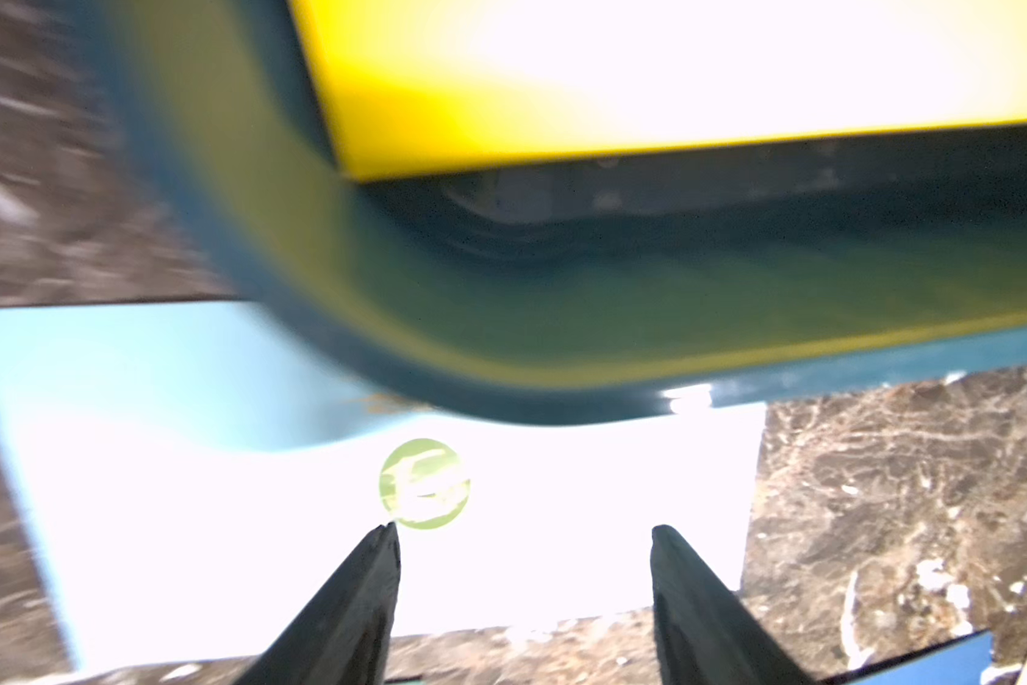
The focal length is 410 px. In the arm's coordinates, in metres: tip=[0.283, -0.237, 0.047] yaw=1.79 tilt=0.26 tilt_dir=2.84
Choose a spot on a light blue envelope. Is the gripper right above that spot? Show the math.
Light blue envelope: pixel (224, 494)
Spot straight below the gripper: (500, 457)
Offset right in the image ≈ -0.081 m
Offset up in the image ≈ -0.005 m
Image right, in the arm's axes = (cos(yaw), sin(yaw)) = (cos(1.79), sin(1.79)) = (-0.217, 0.976)
Image up, in the arm's axes = (-sin(yaw), cos(yaw)) = (-0.976, -0.217)
Move = offset right × image right + offset up × image up = -0.081 × (-0.217, 0.976) + (-0.005) × (-0.976, -0.217) = (0.022, -0.078) m
Target = tip + move = (0.283, -0.237) + (0.022, -0.078) = (0.305, -0.315) m
Distance to move = √(0.022² + (-0.078)²) = 0.081 m
Lined up (within 0.02 m)? 0.081 ≥ 0.02, so no
